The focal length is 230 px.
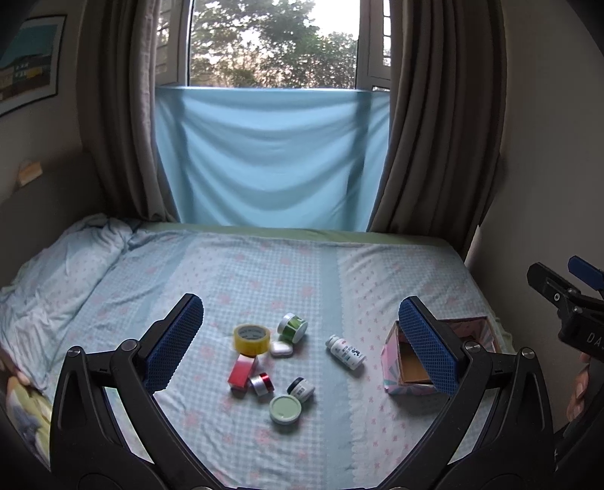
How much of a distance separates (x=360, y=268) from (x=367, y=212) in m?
0.444

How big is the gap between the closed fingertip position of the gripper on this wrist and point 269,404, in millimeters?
472

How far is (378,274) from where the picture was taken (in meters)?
0.803

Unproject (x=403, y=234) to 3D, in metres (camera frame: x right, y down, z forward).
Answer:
(0.495, 0.017, 1.053)

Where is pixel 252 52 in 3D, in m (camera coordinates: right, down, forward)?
(-0.239, -0.867, 0.862)

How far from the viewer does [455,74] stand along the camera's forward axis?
633mm

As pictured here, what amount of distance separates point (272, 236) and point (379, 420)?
2.589 feet

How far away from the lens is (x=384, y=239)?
984mm

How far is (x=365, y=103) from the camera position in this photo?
94.6 cm

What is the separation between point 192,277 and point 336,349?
539mm

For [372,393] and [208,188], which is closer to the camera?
[372,393]

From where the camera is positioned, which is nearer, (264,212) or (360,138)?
(360,138)

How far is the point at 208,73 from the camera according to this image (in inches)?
35.85

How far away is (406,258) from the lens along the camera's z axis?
0.872m

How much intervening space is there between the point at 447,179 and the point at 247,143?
982 millimetres

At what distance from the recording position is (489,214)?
851 millimetres

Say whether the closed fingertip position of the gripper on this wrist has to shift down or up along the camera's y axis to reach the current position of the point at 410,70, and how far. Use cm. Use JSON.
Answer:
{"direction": "up", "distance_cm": 66.4}

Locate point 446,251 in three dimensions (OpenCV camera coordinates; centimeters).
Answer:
(65.6, 9.3, 90.4)

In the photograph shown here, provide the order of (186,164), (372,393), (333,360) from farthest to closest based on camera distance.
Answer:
(186,164)
(333,360)
(372,393)

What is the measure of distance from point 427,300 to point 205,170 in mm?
1188

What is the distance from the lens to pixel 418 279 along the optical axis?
0.776m

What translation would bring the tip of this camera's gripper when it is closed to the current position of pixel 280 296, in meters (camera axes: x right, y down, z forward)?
(-0.066, 0.173, 0.583)

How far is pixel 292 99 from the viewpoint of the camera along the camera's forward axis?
95.6 centimetres

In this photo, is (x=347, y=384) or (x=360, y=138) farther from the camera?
(x=360, y=138)

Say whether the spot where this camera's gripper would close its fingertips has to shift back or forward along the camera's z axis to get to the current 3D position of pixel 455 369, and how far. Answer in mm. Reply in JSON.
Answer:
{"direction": "back", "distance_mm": 72}

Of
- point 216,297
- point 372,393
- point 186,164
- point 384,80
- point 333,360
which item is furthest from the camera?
point 186,164

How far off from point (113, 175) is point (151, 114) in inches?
16.20
